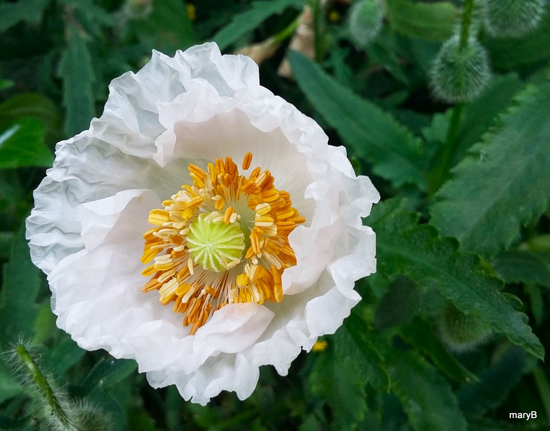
The green seed pod near (460, 71) has a depth from the camera of 24 centimetres.
From the look of it, the green leaf near (446, 272) is 20 centimetres from the camera.
The camera depth at pixel (484, 218) is 23 centimetres.
Of the green stem near (449, 149) and the white poppy flower, nearest the camera position is the white poppy flower.
The distance from the green leaf near (446, 272) to the green stem near (449, 149) is 7 centimetres.
The flower center near (221, 242) and the green seed pod near (460, 71) are 9 centimetres apart.
Seen from the camera, the flower center near (221, 242) lies at a depth of 23 centimetres.
